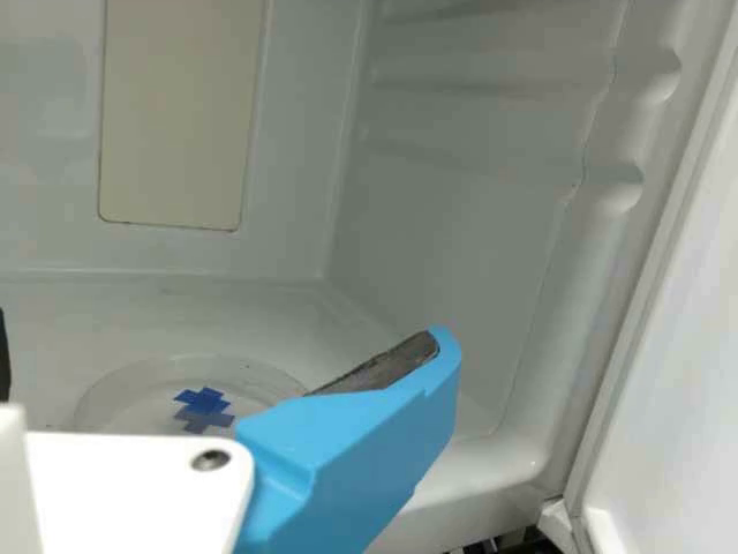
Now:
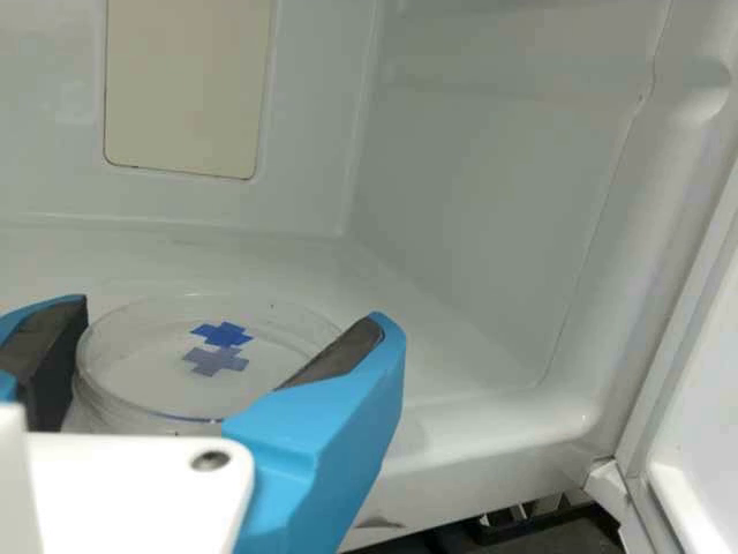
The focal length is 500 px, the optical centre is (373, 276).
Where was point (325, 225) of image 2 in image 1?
[306, 270]
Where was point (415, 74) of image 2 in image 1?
[387, 139]
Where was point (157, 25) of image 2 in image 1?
[150, 96]
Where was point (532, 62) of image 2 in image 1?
[486, 143]
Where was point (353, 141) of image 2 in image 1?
[332, 193]
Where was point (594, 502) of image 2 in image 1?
[545, 538]
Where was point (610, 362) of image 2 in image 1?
[555, 413]
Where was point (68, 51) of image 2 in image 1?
[66, 121]
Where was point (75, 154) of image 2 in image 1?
[70, 212]
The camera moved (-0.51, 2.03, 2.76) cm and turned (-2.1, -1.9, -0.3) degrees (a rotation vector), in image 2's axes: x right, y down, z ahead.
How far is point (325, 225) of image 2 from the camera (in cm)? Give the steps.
Match in image 1: (306, 270)
Lens distortion: small
Corrected for the turn = (306, 270) rotated by (2.1, 1.9, 0.3) degrees = (323, 251)
Disparity in y = 251 - 225 = 26 px
Pixels from centre = 251 - 276 = -25 px
Depth = (focal length * move down - pixels from centre * move ahead) / disparity = (500 * 2.03 - (-25) * 2.76) / 26 = (1015 - (-69)) / 26 = 1084 / 26 = 41.7 cm
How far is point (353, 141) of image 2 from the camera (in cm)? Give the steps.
Match in image 1: (332, 193)
Lens distortion: small
Corrected for the turn = (332, 193) rotated by (2.1, 1.9, 0.3) degrees = (349, 174)
Disparity in y = 174 - 141 = 33 px
Pixels from centre = 174 - 276 = -102 px
Depth = (focal length * move down - pixels from centre * move ahead) / disparity = (500 * 2.03 - (-102) * 2.76) / 33 = (1015 - (-281.52)) / 33 = 1296.52 / 33 = 39.3 cm
